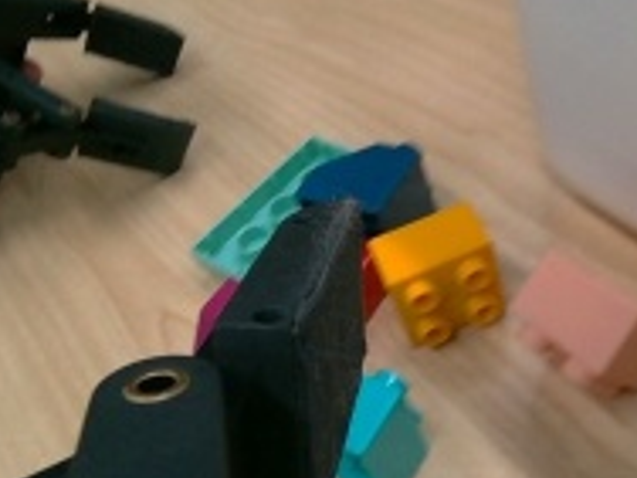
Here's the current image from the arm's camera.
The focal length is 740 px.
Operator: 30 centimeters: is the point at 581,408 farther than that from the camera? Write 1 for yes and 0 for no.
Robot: 0
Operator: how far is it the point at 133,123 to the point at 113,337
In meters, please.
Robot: 0.083 meters
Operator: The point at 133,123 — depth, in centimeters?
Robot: 29.8 centimeters
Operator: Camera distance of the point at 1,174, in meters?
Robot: 0.361 meters
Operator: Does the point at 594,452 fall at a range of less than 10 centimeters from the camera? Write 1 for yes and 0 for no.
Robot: 0
